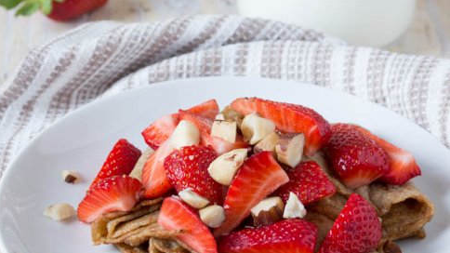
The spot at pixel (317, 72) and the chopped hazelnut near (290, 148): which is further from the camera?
the spot at pixel (317, 72)
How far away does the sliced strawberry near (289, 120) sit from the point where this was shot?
54.3 cm, roughly.
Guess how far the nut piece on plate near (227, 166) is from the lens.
51.0 cm or so.
